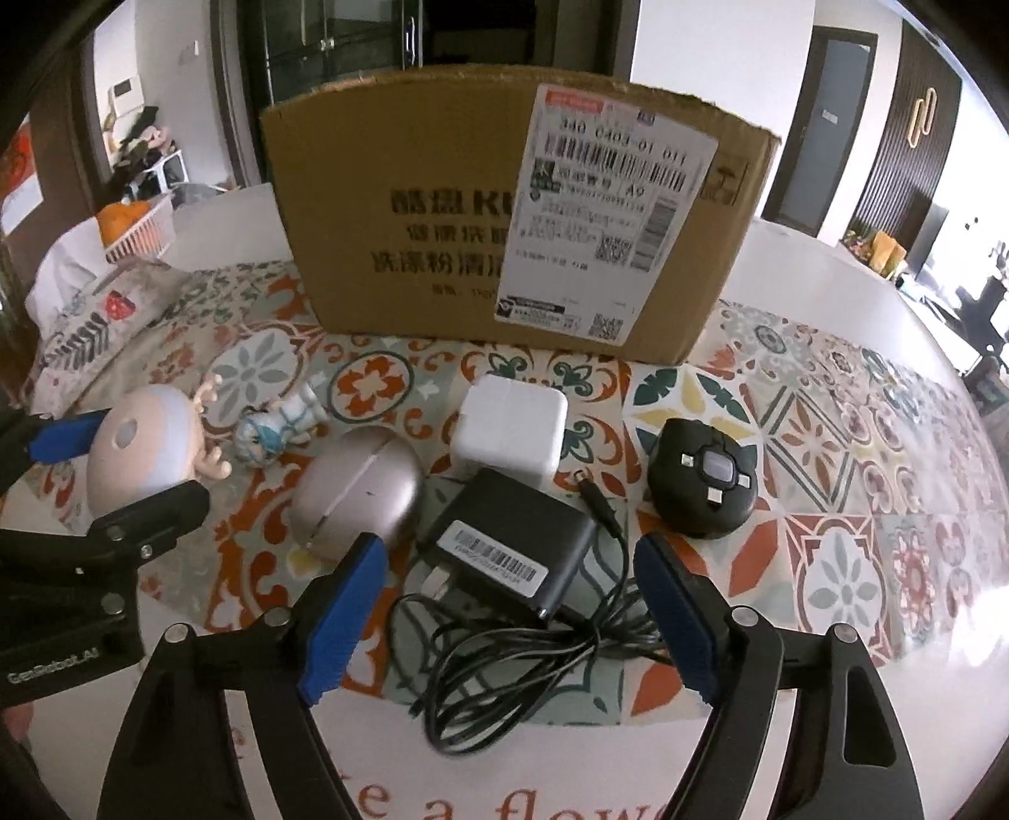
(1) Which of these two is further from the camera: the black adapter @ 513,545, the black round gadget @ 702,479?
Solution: the black round gadget
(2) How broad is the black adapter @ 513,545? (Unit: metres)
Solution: approximately 0.051m
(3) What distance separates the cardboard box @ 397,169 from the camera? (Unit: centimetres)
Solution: approximately 13.6cm
